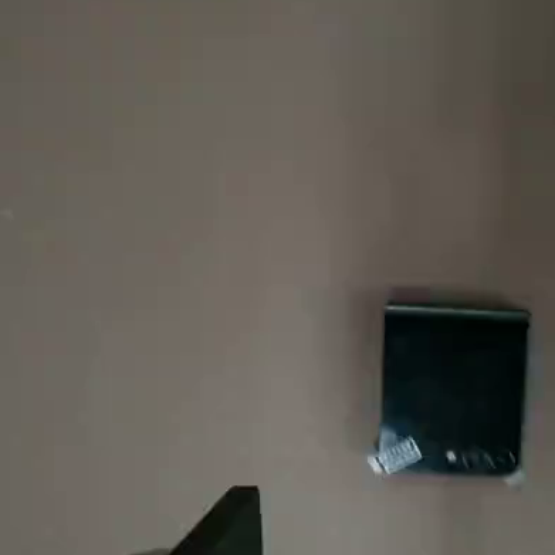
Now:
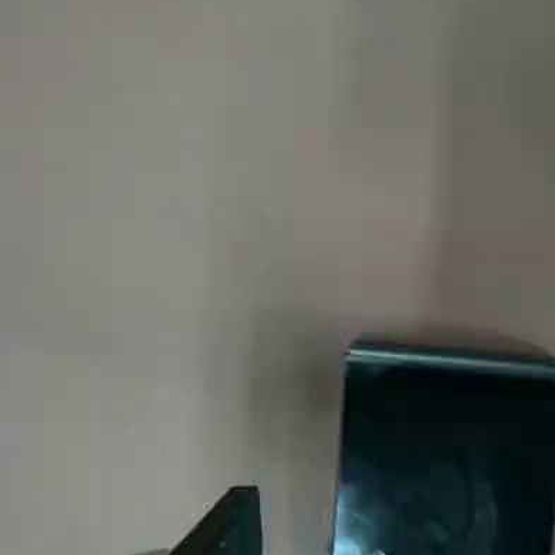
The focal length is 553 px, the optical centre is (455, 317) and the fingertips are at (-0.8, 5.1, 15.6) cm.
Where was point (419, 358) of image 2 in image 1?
[432, 309]
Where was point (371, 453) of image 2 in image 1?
[402, 373]
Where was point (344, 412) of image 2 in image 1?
[384, 346]
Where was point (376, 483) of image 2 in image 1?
[407, 393]
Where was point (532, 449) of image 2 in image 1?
[506, 366]
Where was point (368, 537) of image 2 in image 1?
[402, 428]
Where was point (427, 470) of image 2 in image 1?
[440, 383]
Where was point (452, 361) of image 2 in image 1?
[452, 311]
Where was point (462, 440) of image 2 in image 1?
[461, 362]
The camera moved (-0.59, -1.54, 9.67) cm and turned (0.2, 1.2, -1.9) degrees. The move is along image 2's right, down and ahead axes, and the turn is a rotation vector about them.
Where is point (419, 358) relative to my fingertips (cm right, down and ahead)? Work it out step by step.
Match in image 1: (432, 309)
Lens distortion: small
Corrected for the turn = (432, 309) rotated by (-0.2, -1.2, 1.9) degrees = (421, 310)
Shift in y = 310 - 358 = -48 px
Pixels from centre = 310 - 317 = -7 px
Depth = (focal length × move down - pixels from centre × move ahead) / shift = (553 × (-1.54) - (-7) × 9.67) / (-48) = (-851.62 - (-67.69)) / (-48) = -783.93 / (-48) = 16.3 cm
Right of the camera = (x - centre x) × depth / focal length = (419 - 455) × 16.3 / 553 = -1.1 cm
Down from the camera = (y - centre y) × depth / focal length = (358 - 317) × 16.3 / 553 = 1.2 cm
Offset = (right, down, depth) - fingertips = (-1.1, 1.2, 16.3) - (-0.8, 5.1, 15.6) = (-0.3, -3.9, 0.7) cm
Between the fingers? no
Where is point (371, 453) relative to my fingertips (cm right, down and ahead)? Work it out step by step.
Match in image 1: (402, 373)
Lens distortion: small
Corrected for the turn = (402, 373) rotated by (-0.2, -1.2, 1.9) degrees = (388, 373)
Shift in y = 373 - 453 = -80 px
Pixels from centre = 373 - 317 = 56 px
Depth = (focal length × move down - pixels from centre × move ahead) / shift = (553 × (-1.54) - 56 × 9.67) / (-80) = (-851.62 - 541.52) / (-80) = -1393.14 / (-80) = 17.4 cm
Right of the camera = (x - centre x) × depth / focal length = (371 - 455) × 17.4 / 553 = -2.6 cm
Down from the camera = (y - centre y) × depth / focal length = (453 - 317) × 17.4 / 553 = 4.3 cm
Offset = (right, down, depth) - fingertips = (-2.6, 4.3, 17.4) - (-0.8, 5.1, 15.6) = (-1.8, -0.8, 1.8) cm
Between the fingers? no
